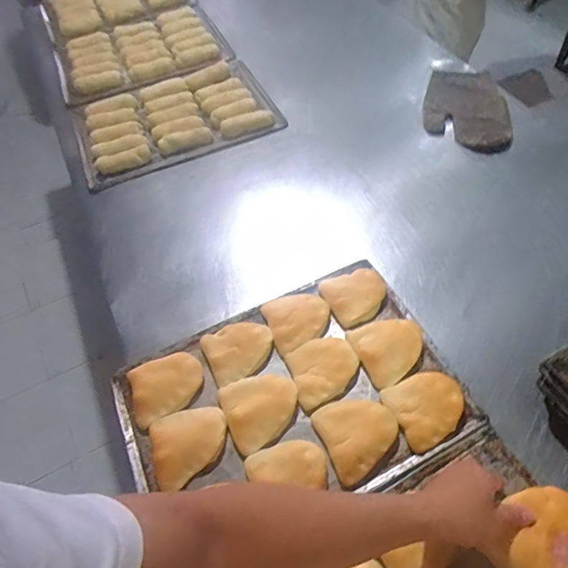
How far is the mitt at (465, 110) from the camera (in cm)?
101.0
